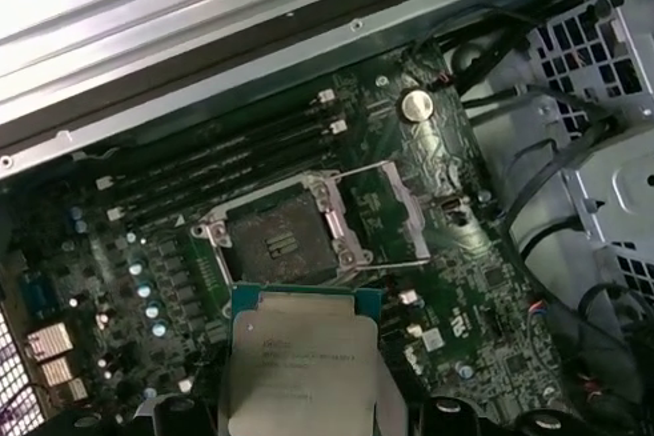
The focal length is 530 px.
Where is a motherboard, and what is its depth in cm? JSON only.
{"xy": [344, 179], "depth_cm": 34.3}
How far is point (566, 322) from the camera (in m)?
0.36
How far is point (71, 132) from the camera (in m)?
0.19
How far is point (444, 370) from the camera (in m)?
0.34
